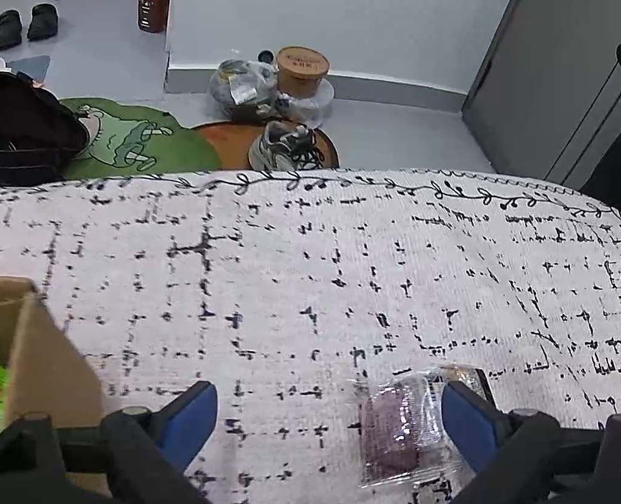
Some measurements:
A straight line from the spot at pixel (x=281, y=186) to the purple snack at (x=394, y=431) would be 18 centimetres long.
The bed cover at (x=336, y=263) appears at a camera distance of 27 centimetres.
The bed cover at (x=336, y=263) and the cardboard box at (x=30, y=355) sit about 18 centimetres from each other.
